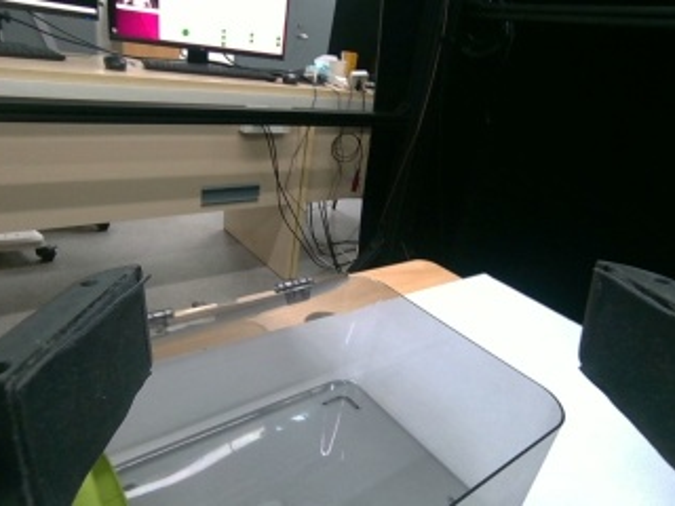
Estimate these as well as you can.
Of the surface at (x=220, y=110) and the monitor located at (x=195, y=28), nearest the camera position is the surface at (x=220, y=110).
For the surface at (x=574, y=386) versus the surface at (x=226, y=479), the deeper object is the surface at (x=574, y=386).
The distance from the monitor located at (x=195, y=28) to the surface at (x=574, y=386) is 1585 millimetres.
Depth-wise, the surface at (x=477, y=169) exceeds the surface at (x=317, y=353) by 1135 millimetres.
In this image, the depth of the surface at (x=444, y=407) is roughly 308 millimetres.
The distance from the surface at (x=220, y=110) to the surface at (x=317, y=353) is 826 millimetres.
